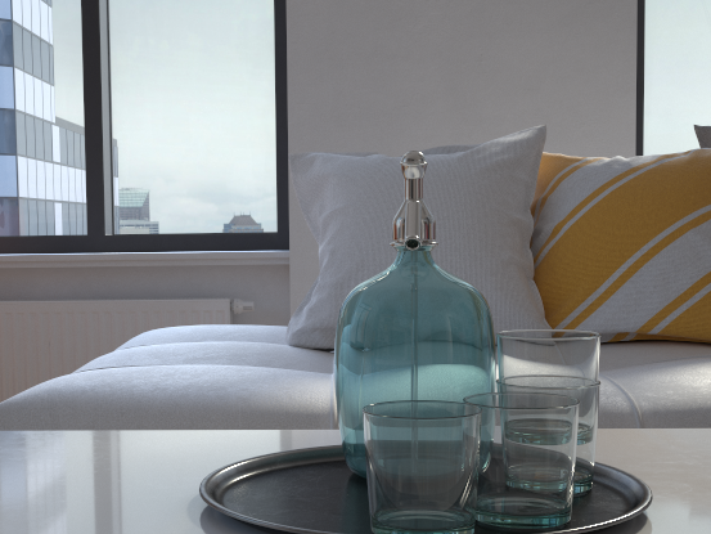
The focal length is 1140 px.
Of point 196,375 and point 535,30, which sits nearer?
point 196,375

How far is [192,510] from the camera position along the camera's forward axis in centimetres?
81

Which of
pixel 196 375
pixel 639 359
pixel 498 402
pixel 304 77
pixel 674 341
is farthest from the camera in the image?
pixel 304 77

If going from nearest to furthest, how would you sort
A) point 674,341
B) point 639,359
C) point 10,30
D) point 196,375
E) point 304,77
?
point 196,375 < point 639,359 < point 674,341 < point 304,77 < point 10,30

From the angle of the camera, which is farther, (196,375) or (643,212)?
(643,212)

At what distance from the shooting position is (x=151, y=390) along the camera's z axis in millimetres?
1620

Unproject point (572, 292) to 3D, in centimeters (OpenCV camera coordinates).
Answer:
(41, 5, 218)

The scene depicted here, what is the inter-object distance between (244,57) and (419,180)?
118 inches

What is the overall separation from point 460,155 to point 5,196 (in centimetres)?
206

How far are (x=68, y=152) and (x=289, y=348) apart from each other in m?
1.94

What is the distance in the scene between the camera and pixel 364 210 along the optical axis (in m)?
2.24

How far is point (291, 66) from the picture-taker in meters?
3.35

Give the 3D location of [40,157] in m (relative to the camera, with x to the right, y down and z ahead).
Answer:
(-1.07, -0.37, 3.82)

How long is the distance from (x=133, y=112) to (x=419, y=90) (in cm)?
104

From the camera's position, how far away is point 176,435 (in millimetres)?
1127

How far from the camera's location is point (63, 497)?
0.85 m

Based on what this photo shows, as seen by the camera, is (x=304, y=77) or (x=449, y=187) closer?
(x=449, y=187)

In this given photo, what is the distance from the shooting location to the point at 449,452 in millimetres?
710

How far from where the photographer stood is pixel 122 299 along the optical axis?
137 inches

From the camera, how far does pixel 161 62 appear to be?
12.5ft

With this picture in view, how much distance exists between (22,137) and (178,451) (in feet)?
9.82

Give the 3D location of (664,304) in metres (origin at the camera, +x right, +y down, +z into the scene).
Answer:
(0.55, 0.07, 2.10)

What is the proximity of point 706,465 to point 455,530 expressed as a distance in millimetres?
351
